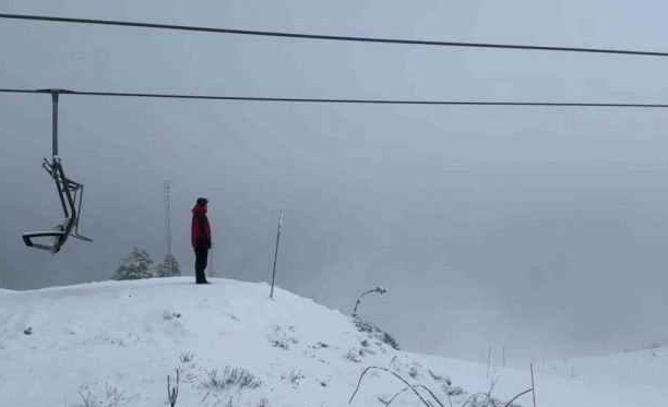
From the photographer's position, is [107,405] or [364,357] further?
[364,357]

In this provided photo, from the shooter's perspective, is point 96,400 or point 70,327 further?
point 70,327

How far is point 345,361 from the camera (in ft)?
33.1

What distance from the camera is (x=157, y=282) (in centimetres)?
1479

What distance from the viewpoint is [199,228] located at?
13.7 meters

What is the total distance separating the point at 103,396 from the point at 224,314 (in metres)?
3.95

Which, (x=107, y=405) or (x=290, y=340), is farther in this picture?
(x=290, y=340)

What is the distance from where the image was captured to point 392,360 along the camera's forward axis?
11.3m

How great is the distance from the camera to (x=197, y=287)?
1300cm

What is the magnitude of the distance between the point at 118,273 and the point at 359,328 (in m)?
32.2

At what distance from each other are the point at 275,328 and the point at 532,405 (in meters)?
8.59

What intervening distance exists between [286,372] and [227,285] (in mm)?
5668

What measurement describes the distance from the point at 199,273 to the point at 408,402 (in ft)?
22.9

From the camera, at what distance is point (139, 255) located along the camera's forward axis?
43069 millimetres

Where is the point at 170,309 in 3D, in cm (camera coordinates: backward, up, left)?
(-1027, -182, 279)

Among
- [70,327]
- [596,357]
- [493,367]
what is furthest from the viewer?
[596,357]

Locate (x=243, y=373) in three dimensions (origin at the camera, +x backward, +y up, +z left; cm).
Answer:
(-770, -218, 115)

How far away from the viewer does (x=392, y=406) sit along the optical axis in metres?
8.10

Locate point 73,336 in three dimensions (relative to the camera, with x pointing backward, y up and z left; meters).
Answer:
(-8.98, -2.00, 3.91)

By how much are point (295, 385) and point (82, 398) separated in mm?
2638

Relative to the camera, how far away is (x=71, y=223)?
1145 cm

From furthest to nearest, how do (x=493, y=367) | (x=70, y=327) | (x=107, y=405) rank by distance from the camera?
(x=493, y=367)
(x=70, y=327)
(x=107, y=405)

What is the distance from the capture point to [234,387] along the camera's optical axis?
24.0 ft
